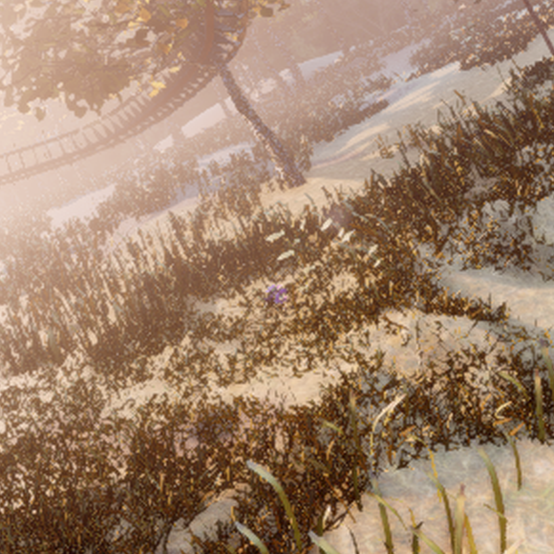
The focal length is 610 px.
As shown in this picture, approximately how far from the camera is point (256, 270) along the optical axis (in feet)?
58.8

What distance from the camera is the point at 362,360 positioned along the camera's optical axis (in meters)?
10.1

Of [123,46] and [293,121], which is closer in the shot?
[123,46]

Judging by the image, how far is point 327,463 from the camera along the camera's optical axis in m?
7.85

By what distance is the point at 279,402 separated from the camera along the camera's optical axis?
10.5 meters

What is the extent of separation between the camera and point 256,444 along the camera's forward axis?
9.27 meters

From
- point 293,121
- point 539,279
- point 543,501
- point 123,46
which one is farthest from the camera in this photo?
point 293,121

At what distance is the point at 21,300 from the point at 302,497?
654 inches

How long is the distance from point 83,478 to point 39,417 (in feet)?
10.9

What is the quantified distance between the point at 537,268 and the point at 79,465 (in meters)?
9.23

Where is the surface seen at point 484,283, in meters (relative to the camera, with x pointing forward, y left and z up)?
(12.41, -3.81, 0.01)

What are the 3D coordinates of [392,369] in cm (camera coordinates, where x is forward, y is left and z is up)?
(1031, -171, -133)

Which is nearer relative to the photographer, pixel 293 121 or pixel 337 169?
pixel 337 169

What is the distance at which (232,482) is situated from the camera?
9026 mm

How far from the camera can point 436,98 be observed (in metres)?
30.9

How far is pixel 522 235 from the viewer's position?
13027mm

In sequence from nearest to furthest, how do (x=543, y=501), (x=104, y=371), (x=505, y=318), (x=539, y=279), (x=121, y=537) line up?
(x=543, y=501)
(x=121, y=537)
(x=505, y=318)
(x=539, y=279)
(x=104, y=371)

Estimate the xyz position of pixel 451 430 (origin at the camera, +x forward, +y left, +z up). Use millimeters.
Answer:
(9147, -2253, -1940)

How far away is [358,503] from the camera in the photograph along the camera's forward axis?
786 centimetres

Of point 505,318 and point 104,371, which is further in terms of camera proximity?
point 104,371

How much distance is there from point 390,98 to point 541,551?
1411 inches

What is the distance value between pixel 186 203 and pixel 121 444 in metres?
21.3

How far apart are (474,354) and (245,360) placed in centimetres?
439
